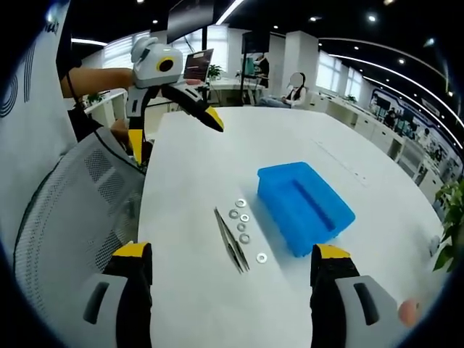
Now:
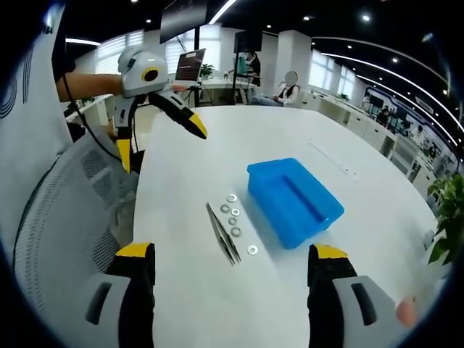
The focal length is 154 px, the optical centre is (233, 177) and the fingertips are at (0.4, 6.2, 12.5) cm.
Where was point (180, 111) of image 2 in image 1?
[196, 103]
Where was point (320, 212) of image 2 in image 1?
[330, 218]
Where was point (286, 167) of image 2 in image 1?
[296, 171]
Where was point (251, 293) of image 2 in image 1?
[258, 302]
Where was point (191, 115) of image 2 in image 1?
[207, 107]
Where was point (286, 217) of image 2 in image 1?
[297, 225]
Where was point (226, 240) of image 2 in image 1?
[234, 248]
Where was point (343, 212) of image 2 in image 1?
[354, 218]
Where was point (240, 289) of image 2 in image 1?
[247, 298]
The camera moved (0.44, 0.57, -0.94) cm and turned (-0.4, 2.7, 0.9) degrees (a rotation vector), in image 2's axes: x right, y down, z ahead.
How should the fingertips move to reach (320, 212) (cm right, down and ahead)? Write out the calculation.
In image 1: (330, 218)
Lens distortion: too large to triangulate
Estimated depth ≈ 26.0 cm
Right of the camera ≈ 16.8 cm
Down from the camera ≈ 6.9 cm
From the fingertips = (right, down, depth) − fingertips = (16.8, 6.9, 26.0) − (0.4, 6.2, 12.5) = (16.4, 0.7, 13.5) cm
Between the fingers? no
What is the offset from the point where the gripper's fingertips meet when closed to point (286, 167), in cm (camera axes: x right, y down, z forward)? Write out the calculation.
In image 1: (296, 171)
Lens distortion: small
With the camera's turn undone = (296, 171) rotated by (0.4, -2.7, -0.9) degrees = (288, 169)
Parallax in x = 288 − 286 = 2 px, too small to triangulate
Estimated depth ≈ 32.7 cm
Right of the camera ≈ 11.6 cm
Down from the camera ≈ -2.3 cm
From the fingertips = (right, down, depth) − fingertips = (11.6, -2.3, 32.7) − (0.4, 6.2, 12.5) = (11.2, -8.5, 20.2) cm
Between the fingers? no
